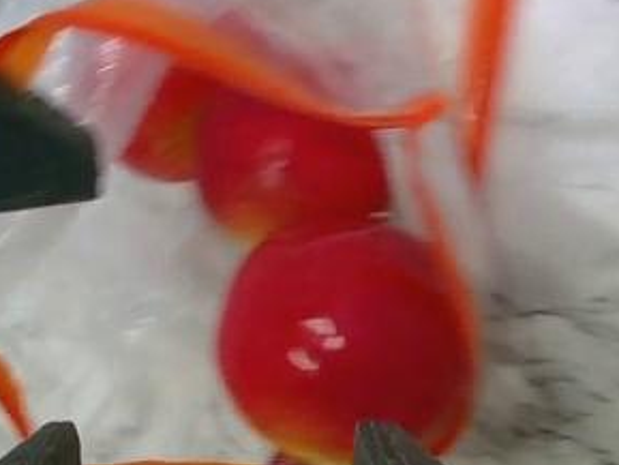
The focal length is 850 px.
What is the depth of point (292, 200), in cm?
26.0
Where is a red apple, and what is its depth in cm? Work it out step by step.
Location: (339, 337)
Opposite edges: (221, 372), (457, 316)
Size in the image = sqrt((457 - 221)^2 + (372 - 316)^2) = 243 px
True size ≈ 6.5 cm
Depth = focal length * true size / size in the image = 850 * 6.5 / 243 = 22.7 cm
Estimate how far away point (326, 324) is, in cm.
21.6
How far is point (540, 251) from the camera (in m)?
0.292
